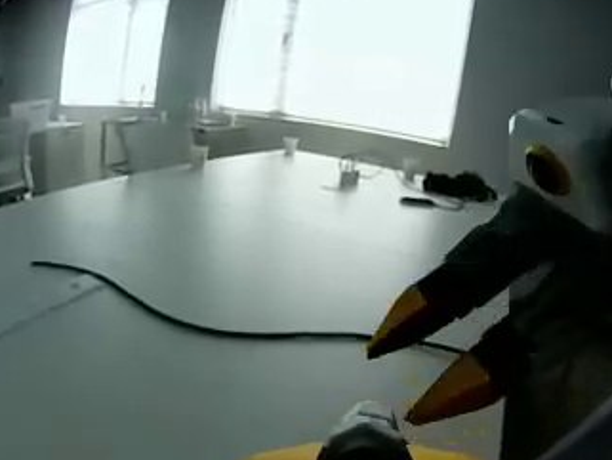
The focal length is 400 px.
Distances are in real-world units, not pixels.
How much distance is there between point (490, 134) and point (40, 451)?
8.084 feet

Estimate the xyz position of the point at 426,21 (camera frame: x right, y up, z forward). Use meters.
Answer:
(0.729, 1.373, 2.300)

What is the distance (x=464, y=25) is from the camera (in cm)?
218.3

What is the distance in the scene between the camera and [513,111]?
82.09 inches

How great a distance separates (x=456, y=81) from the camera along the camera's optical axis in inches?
90.50

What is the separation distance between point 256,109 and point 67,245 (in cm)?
257.1

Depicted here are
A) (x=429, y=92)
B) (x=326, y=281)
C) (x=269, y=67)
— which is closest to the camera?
(x=326, y=281)

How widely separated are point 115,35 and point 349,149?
9.949 ft

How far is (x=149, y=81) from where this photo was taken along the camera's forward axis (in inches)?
138.37

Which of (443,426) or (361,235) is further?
(361,235)

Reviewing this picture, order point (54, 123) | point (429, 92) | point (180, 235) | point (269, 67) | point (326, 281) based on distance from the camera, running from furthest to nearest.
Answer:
point (54, 123)
point (269, 67)
point (429, 92)
point (180, 235)
point (326, 281)

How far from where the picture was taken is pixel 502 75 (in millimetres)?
2069

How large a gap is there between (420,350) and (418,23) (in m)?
2.446

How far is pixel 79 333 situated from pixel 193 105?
3.090 m

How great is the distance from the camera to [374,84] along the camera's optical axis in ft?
8.458

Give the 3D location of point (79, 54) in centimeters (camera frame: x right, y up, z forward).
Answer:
(-281.3, 215.5, 402.6)

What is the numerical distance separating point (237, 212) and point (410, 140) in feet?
5.783

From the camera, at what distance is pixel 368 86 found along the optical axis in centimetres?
260.5

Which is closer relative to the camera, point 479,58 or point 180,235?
point 180,235

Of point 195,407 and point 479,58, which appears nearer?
point 195,407

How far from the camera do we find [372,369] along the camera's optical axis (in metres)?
0.445

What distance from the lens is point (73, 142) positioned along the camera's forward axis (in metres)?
3.311

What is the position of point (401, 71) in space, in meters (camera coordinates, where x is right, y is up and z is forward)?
(0.596, 1.054, 2.466)
